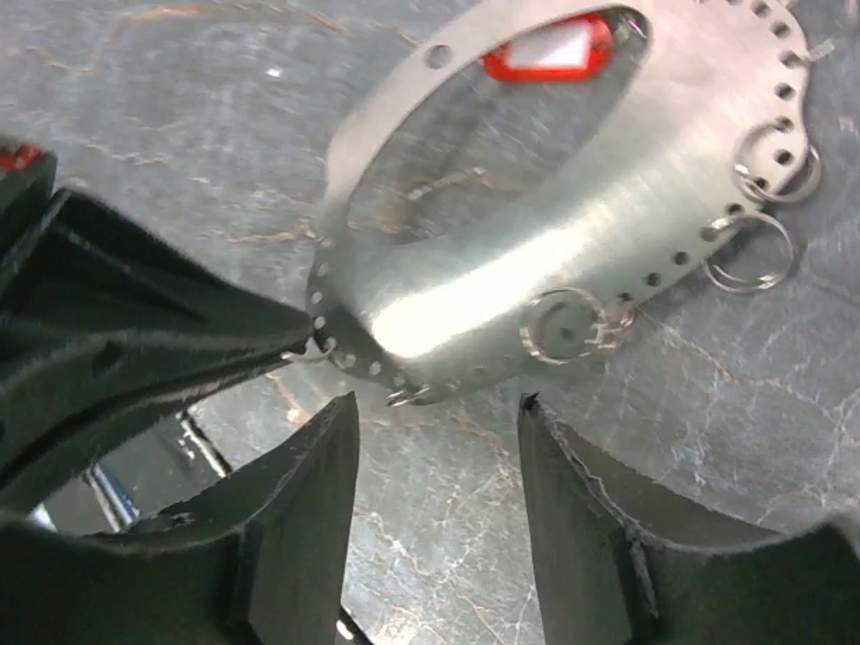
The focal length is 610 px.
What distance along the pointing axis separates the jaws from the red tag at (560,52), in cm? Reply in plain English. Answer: Along the gripper's pointing direction, the red tag at (560,52) lies ahead of the fingertips by 12.7cm.
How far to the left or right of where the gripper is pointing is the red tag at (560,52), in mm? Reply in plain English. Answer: Laterally, the red tag at (560,52) lies away from the gripper tips by 41mm right.
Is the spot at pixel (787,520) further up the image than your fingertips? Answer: No.
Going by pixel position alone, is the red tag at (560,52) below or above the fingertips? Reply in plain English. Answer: In the camera image, the red tag at (560,52) is above the fingertips.
